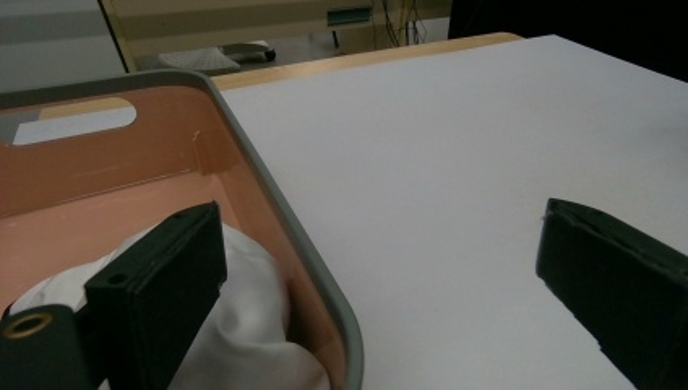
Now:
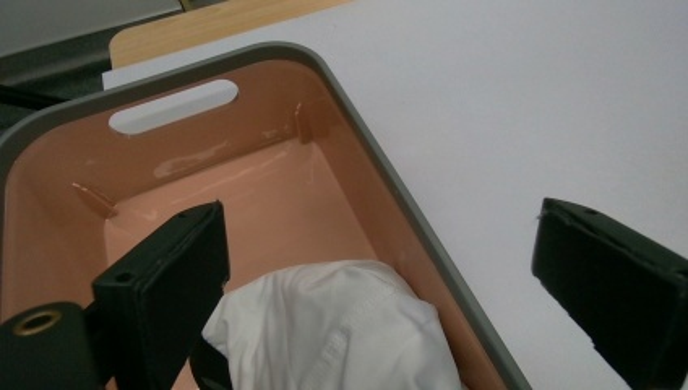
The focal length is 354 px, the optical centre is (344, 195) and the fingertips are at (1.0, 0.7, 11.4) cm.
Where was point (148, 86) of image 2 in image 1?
[42, 93]
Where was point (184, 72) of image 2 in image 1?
[78, 84]
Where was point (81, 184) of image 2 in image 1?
out of view
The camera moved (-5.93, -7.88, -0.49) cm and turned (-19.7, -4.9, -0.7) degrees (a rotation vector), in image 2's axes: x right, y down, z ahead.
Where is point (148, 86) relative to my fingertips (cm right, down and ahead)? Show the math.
Same point in image 1: (42, 93)
Lens distortion: small
Without the rotation = (42, 93) rotated by (19.7, 4.9, 0.7) degrees = (47, -50)
Shift in y = -50 - 86 = -136 px
Pixels from centre = -50 - 195 = -245 px
Depth = (focal length * move down - pixels from centre * move ahead) / shift = (354 * (-7.88) - (-245) * (-0.49)) / (-136) = (-2789.52 - 120.05) / (-136) = -2909.57 / (-136) = 21.4 cm
Right of the camera: about -12.0 cm
Down from the camera: about -6.6 cm
From the fingertips = (right, down, depth) - fingertips = (-12.0, -6.6, 21.4) - (1.0, 0.7, 11.4) = (-13.0, -7.3, 10.0) cm
Is that point where the fingertips would close? no
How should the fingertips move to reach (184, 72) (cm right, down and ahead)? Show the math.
Same point in image 1: (78, 84)
Lens distortion: small
Without the rotation = (78, 84) rotated by (19.7, 4.9, 0.7) degrees = (81, -63)
Shift in y = -63 - 72 = -135 px
Pixels from centre = -63 - 195 = -258 px
Depth = (focal length * move down - pixels from centre * move ahead) / shift = (354 * (-7.88) - (-258) * (-0.49)) / (-135) = (-2789.52 - 126.42) / (-135) = -2915.94 / (-135) = 21.6 cm
Right of the camera: about -9.9 cm
Down from the camera: about -7.6 cm
From the fingertips = (right, down, depth) - fingertips = (-9.9, -7.6, 21.6) - (1.0, 0.7, 11.4) = (-10.9, -8.3, 10.2) cm
Is that point where the fingertips would close? no
